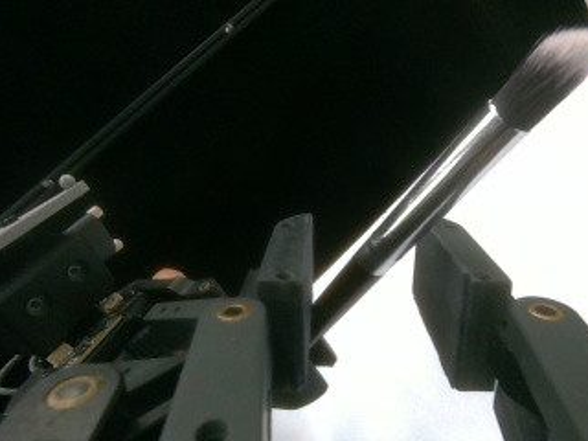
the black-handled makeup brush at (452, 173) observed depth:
3 inches
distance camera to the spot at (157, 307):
7 inches
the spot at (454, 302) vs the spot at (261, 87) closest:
the spot at (454, 302)
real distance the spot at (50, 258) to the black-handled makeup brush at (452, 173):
6 inches
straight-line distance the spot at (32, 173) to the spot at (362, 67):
33 inches
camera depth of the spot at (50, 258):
7 inches
